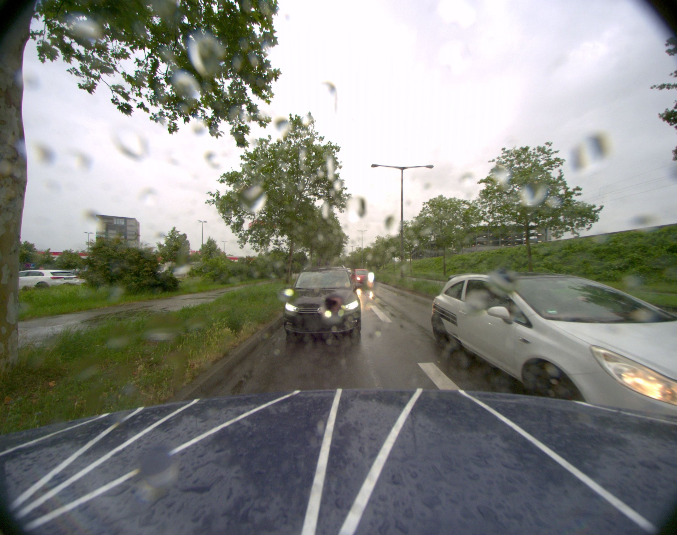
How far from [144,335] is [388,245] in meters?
58.1

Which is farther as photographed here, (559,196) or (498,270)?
(498,270)

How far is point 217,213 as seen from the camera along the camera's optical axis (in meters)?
13.7

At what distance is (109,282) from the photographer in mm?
12565

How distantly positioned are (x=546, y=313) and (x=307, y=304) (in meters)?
4.28

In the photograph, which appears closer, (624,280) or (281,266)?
(624,280)

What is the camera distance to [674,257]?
65.3ft

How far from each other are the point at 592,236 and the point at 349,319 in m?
45.3

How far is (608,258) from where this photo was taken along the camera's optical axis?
25.1m

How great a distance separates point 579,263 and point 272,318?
35.0m

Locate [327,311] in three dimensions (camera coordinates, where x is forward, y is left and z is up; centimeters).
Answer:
(493, 26, -86)

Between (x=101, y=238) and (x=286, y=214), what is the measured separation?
31.5 feet

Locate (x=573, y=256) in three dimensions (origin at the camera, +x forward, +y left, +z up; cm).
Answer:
(2853, -2802, 158)

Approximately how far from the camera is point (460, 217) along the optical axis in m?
34.0

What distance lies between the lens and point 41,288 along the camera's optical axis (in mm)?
12972

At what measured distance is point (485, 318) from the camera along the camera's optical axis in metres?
3.14

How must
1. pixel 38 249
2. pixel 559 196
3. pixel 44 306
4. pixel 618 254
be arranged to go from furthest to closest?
pixel 38 249
pixel 618 254
pixel 559 196
pixel 44 306

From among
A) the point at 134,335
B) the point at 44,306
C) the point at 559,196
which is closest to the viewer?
the point at 134,335

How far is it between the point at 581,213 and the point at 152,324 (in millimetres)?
22506

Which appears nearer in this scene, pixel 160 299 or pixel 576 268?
pixel 160 299

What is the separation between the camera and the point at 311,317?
4.88 meters

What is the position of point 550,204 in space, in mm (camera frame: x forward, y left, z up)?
(15743, -13950, 4342)

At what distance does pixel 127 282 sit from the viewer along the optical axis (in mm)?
12640
